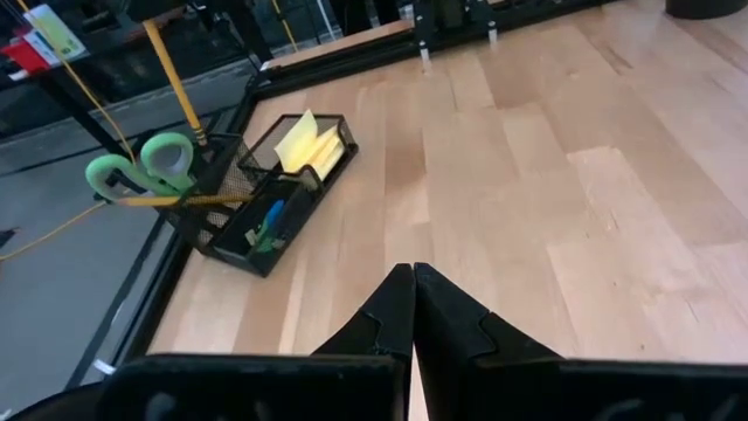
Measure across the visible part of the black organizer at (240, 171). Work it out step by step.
True size ~ 13.4 cm
Opposite edges: (209, 139), (311, 213)
Size in pixels = sqrt((311 - 209)**2 + (213 - 139)**2) = 126 px
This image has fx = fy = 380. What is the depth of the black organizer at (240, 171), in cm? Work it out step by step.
Distance from the camera = focal length * true size / size in pixels = 380 * 13.4 / 126 = 40.4 cm
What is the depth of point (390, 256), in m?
0.357
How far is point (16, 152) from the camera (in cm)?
349.4
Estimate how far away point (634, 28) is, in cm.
48.9
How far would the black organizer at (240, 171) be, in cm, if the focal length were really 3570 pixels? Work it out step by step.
Distance from the camera = focal length * true size / size in pixels = 3570 * 13.4 / 126 = 379.7 cm
